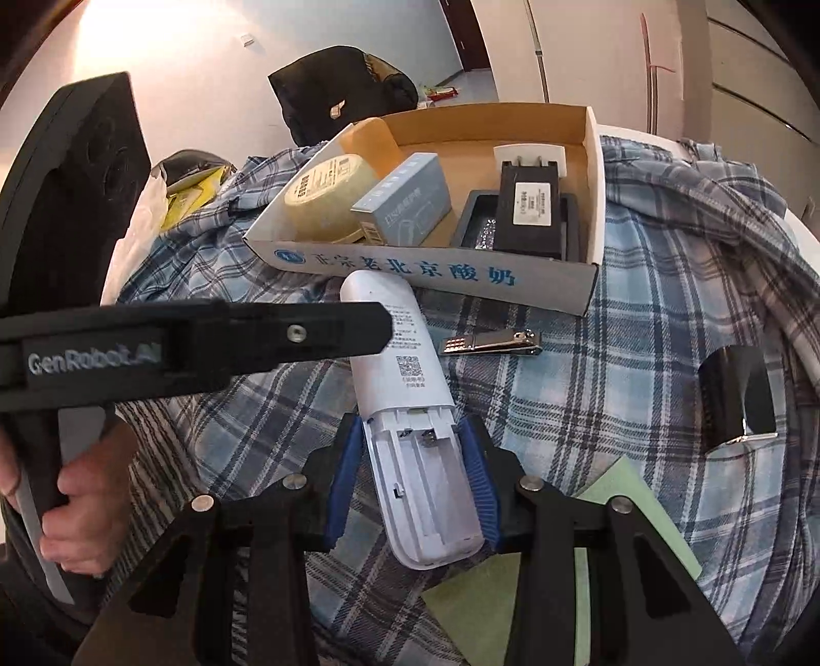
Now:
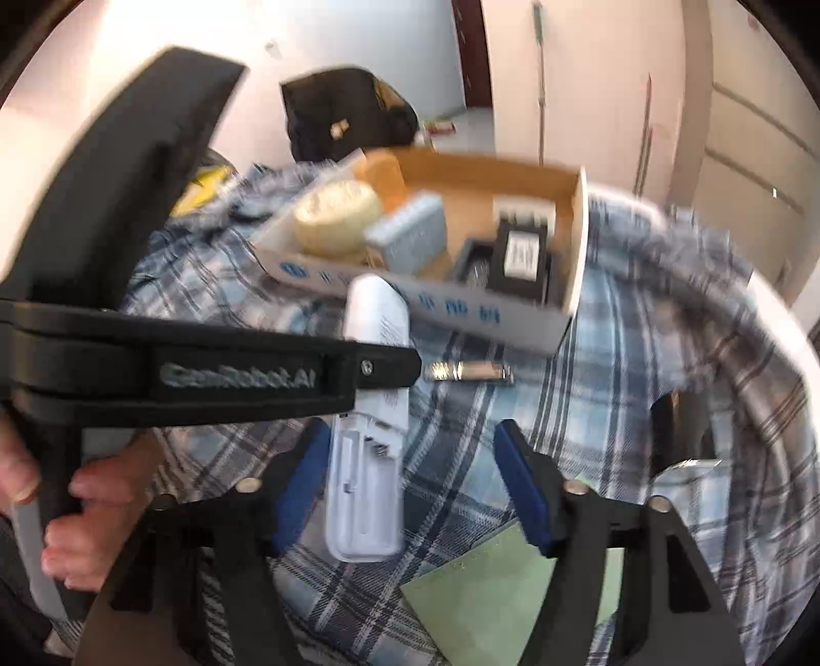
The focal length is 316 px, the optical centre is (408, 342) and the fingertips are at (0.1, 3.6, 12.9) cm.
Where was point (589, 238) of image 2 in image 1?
[606, 177]
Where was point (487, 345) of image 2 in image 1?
[506, 309]
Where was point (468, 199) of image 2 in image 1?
[468, 154]
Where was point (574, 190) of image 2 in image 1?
[583, 128]
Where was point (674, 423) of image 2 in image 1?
[724, 386]
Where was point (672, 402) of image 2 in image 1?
[721, 360]
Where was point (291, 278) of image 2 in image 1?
[289, 265]
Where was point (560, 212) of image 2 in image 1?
[571, 155]
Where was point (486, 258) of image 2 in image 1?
[491, 214]
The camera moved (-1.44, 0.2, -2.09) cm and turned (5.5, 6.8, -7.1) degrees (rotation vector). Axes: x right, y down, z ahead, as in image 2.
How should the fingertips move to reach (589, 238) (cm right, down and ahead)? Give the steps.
Same point in image 1: (606, 177)
Lens distortion: too large to triangulate
Depth by eye ≈ 22.2 cm
Right of the camera ≈ 15.1 cm
Down from the camera ≈ -8.6 cm
From the fingertips = (right, down, depth) − fingertips = (15.1, -8.6, 22.2) − (0.1, 3.6, 12.9) = (15.0, -12.2, 9.3) cm
Between the fingers? no
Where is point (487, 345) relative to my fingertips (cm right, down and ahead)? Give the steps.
Same point in image 1: (506, 309)
Lens distortion: too large to triangulate
Depth by eye ≈ 18.3 cm
Right of the camera = (x − centre x) × depth ÷ focal length = (487 − 408) × 18.3 ÷ 316 = 4.6 cm
Down from the camera = (y − centre y) × depth ÷ focal length = (345 − 342) × 18.3 ÷ 316 = 0.2 cm
From the fingertips = (right, down, depth) − fingertips = (4.6, 0.2, 18.3) − (0.1, 3.6, 12.9) = (4.5, -3.4, 5.4) cm
Between the fingers? no
